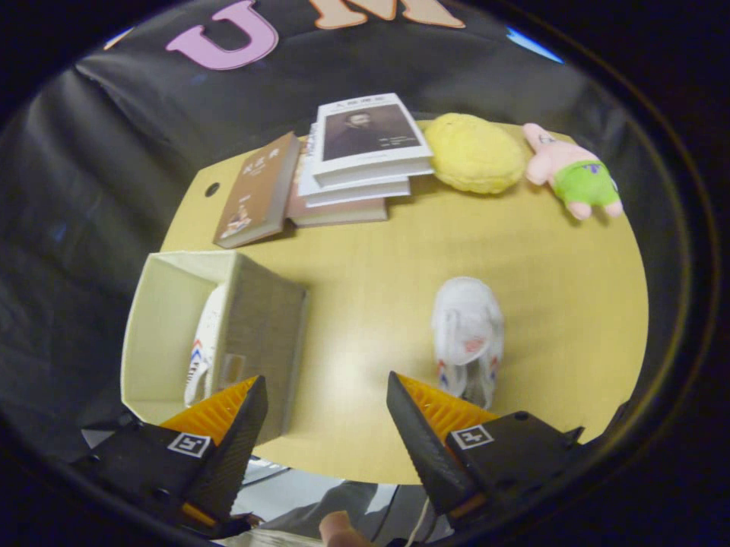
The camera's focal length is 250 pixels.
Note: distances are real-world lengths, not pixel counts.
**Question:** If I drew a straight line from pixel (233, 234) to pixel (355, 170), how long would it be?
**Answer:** 23.4cm

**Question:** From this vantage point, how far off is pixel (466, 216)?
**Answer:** 36.6cm

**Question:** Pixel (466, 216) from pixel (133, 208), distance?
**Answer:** 96.8cm

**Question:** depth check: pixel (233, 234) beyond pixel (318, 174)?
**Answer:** Yes

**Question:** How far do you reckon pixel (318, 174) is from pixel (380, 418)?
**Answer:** 37.7cm

